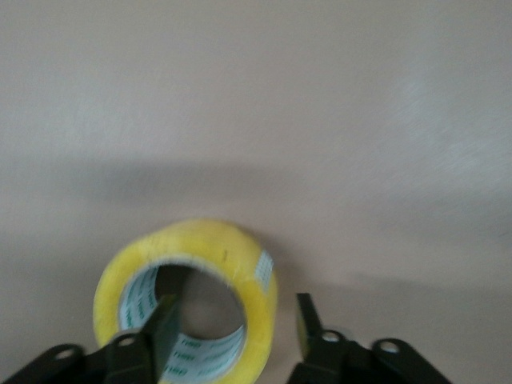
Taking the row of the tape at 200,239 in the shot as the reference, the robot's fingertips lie below it.
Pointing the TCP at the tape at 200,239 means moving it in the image up.
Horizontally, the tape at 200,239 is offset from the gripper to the left.
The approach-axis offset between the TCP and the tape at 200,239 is 1.0 centimetres.
